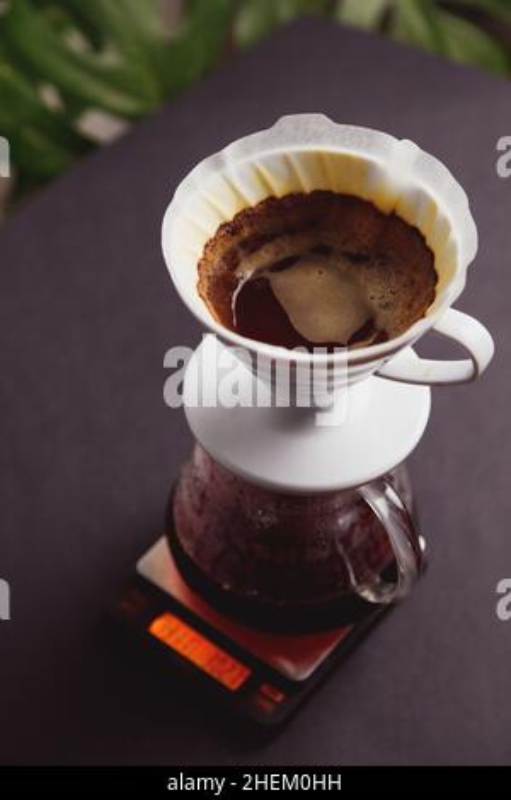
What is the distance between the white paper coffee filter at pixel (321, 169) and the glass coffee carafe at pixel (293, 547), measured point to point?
Approximately 0.161 m

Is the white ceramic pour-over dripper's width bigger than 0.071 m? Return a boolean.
True

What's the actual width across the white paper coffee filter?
Approximately 0.109 m

